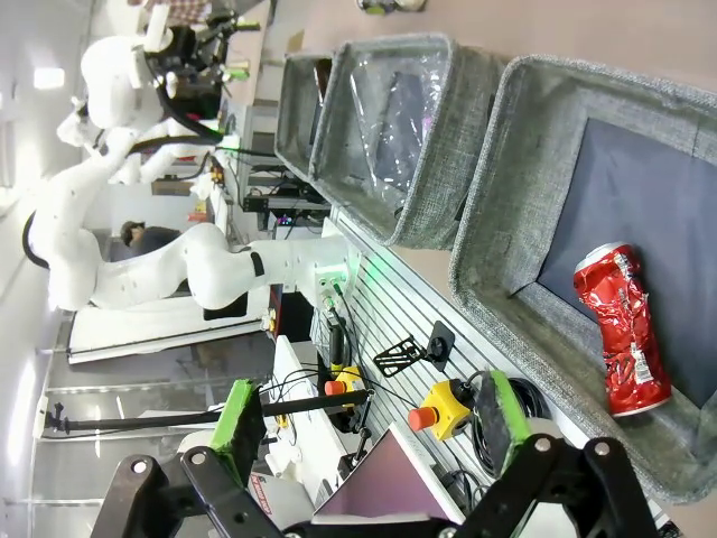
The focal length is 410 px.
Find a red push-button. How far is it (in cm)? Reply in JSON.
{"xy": [420, 418], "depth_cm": 63.7}
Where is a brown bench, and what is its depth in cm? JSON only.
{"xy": [584, 28], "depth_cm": 28.7}
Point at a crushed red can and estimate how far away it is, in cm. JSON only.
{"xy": [623, 335], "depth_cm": 24.7}
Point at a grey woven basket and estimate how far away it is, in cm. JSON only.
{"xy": [493, 202], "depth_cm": 34.1}
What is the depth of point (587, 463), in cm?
8.4
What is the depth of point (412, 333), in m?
0.80
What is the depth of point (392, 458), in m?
0.76
